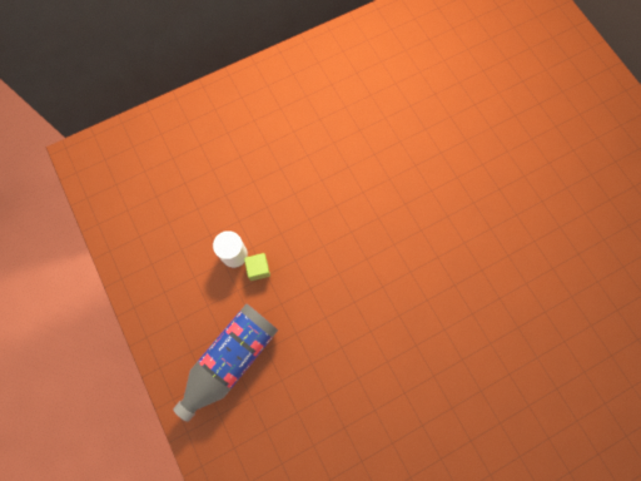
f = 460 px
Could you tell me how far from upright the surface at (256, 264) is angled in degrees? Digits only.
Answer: 90
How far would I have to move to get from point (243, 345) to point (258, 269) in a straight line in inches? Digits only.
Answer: 4.9
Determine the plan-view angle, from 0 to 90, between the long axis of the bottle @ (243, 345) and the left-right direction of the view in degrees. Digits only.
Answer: 51
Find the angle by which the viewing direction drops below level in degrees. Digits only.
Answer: 75
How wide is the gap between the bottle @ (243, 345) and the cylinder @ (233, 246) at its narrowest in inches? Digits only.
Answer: 2.8
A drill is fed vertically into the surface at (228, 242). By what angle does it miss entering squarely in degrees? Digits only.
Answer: 0
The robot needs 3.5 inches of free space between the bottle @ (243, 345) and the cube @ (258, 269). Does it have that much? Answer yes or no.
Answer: No
